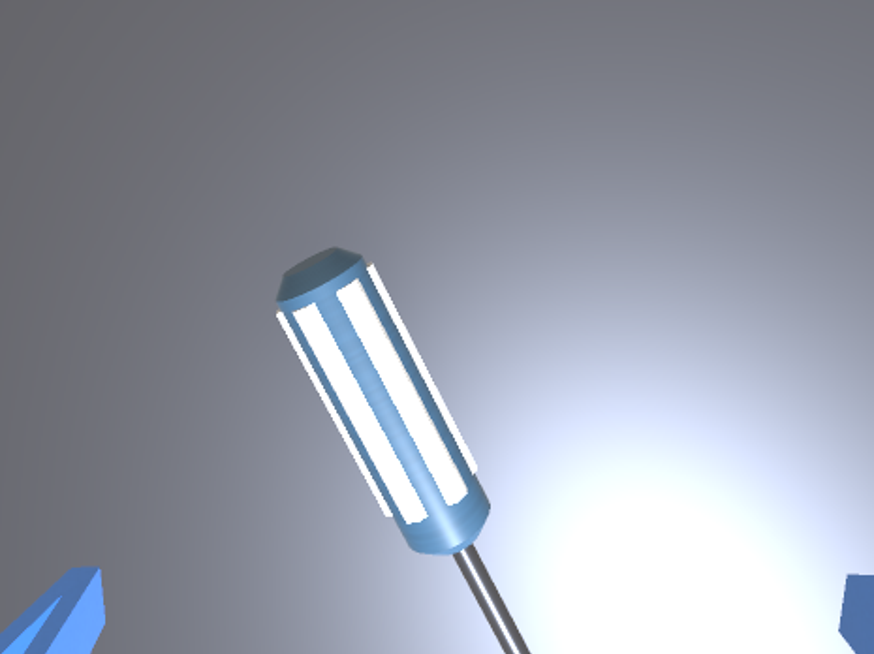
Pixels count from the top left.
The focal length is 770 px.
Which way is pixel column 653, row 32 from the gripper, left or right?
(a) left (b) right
b
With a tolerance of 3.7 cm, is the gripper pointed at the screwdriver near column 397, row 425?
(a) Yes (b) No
a
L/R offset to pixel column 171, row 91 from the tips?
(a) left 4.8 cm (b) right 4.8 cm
a
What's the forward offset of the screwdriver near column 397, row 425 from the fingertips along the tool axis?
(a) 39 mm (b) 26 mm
b
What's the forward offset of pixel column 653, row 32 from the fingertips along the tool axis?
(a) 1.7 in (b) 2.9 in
a
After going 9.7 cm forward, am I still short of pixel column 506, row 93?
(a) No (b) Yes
a
